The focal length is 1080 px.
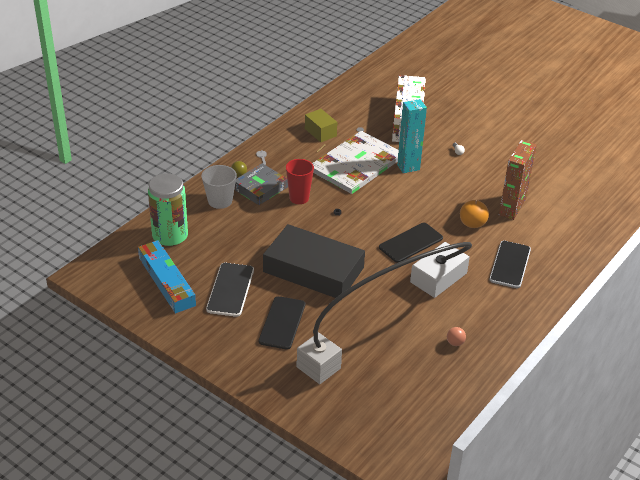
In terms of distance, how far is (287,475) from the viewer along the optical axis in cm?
312.4

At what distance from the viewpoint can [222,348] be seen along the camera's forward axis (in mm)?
2222

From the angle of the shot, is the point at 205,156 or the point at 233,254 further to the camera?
the point at 205,156

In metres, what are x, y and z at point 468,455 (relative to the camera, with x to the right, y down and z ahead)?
(0.243, 0.353, 1.764)

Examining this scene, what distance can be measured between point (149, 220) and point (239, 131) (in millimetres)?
1931

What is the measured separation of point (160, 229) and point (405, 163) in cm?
64.3

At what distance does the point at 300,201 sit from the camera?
8.451 feet

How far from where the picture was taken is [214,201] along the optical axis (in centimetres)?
254.6

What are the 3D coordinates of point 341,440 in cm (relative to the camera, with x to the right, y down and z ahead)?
(4.1, 38.2, 205.0)

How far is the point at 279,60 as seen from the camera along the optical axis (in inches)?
190.27

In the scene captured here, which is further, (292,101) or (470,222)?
(292,101)

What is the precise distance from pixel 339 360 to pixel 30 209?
2.18 metres

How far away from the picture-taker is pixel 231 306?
7.557ft

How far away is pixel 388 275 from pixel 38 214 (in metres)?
1.99

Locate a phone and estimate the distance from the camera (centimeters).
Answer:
(282, 322), 227.1 centimeters

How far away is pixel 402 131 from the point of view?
2631 mm

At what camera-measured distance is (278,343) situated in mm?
2225

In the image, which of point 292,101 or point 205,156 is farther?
point 292,101
